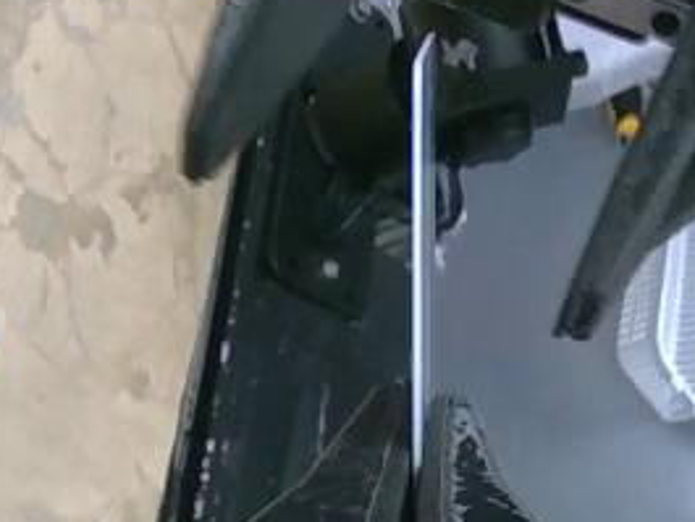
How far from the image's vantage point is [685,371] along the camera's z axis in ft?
2.598

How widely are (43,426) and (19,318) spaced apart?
4.1cm

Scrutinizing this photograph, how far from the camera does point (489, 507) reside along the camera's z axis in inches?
3.85

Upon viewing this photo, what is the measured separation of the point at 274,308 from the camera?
0.542 metres

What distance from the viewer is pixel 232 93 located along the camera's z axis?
0.575 ft

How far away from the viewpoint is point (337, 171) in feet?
1.917

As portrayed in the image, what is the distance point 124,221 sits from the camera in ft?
1.616

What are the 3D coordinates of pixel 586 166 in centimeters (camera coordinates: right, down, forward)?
(18.5, -7.3, 84.9)

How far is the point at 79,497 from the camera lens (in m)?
0.441

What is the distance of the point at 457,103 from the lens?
0.508 meters

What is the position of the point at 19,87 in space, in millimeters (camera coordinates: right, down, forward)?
(-130, -70, 468)

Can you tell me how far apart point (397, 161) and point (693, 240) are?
1.362 ft

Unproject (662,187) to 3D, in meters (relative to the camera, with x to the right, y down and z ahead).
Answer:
(0.048, -0.011, 0.166)

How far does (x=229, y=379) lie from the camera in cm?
51.0

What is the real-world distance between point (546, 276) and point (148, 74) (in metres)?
0.337
